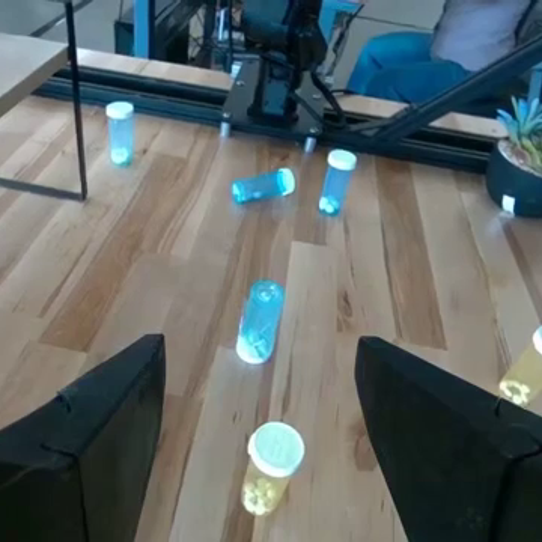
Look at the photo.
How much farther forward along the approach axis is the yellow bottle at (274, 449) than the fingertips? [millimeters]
99 millimeters.
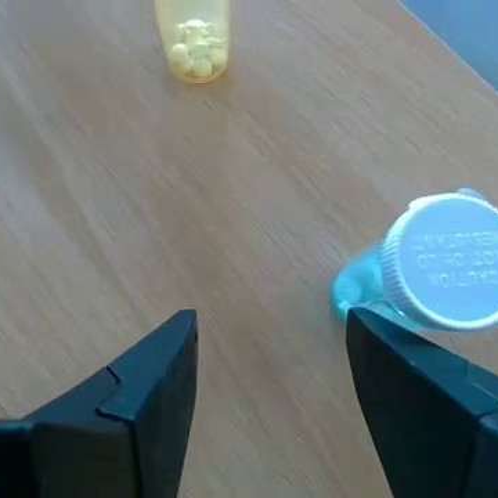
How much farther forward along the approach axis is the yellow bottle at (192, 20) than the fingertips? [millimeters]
73 millimeters.
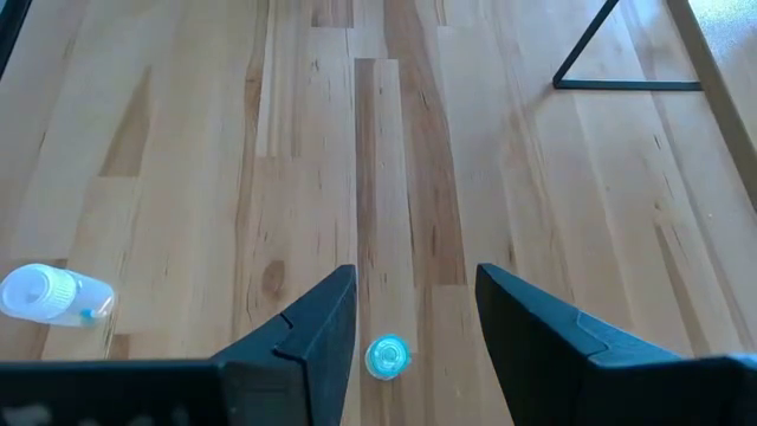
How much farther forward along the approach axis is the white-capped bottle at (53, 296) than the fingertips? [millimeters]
100 millimeters.
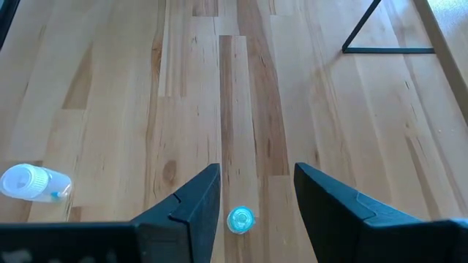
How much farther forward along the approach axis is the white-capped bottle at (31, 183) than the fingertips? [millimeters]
98 millimeters.
